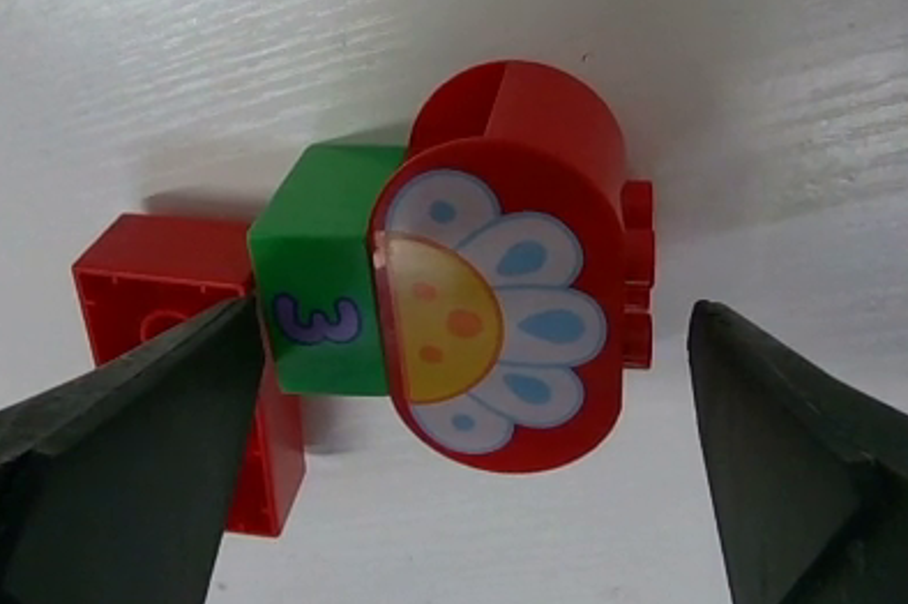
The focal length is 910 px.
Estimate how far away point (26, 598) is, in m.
0.078
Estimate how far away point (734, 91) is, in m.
0.150
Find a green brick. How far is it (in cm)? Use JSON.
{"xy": [309, 236], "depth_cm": 13.6}
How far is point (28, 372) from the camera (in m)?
0.201
